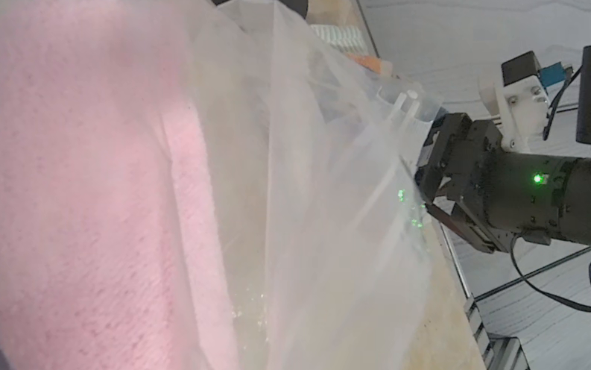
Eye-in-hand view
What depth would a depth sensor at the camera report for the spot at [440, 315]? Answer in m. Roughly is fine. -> 0.59
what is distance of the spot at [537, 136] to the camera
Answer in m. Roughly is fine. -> 0.40
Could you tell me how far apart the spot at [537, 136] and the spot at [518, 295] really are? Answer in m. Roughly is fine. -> 0.36
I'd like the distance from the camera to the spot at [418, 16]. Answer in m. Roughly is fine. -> 0.60
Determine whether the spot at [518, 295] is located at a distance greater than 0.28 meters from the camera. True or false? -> True
